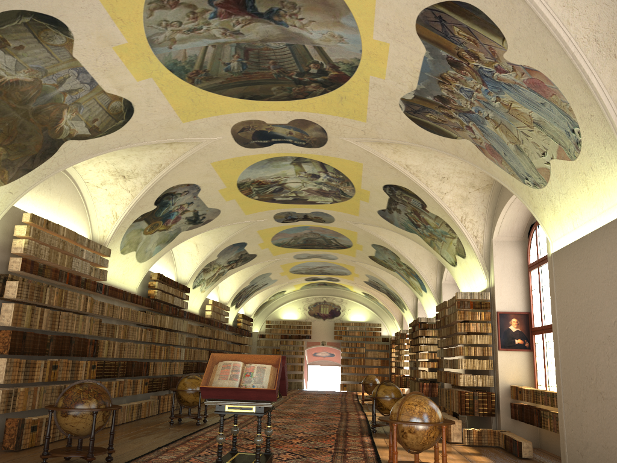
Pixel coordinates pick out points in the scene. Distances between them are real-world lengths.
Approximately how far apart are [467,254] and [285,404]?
1246 centimetres

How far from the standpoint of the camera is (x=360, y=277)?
32.5 m

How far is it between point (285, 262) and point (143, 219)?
1428 cm

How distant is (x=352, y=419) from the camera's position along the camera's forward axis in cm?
1814

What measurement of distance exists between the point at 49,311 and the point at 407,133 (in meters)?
8.97

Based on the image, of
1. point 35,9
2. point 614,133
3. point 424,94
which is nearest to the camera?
point 614,133

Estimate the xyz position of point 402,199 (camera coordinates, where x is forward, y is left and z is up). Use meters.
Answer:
(15.91, -2.79, 1.28)

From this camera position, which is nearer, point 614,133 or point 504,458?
point 614,133

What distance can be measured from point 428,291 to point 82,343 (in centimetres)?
1428

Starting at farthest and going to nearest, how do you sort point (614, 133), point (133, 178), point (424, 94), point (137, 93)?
point (133, 178)
point (137, 93)
point (424, 94)
point (614, 133)

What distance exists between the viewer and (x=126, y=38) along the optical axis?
9173 millimetres

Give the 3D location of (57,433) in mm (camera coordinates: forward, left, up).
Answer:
(11693, 5493, -4178)

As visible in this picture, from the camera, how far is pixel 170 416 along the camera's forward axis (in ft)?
50.8

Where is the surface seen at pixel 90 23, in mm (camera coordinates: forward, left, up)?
(8617, 3523, 3521)

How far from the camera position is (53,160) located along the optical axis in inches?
445

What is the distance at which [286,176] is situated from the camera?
16643 millimetres

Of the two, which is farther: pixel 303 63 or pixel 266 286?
pixel 266 286

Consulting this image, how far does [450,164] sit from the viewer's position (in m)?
13.3

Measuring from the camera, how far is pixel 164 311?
19.6 meters

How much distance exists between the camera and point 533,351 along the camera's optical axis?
13.5 meters

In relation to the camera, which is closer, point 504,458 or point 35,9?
point 35,9

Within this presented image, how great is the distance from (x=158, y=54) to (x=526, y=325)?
10.9 meters

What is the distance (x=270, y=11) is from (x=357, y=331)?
3181 centimetres
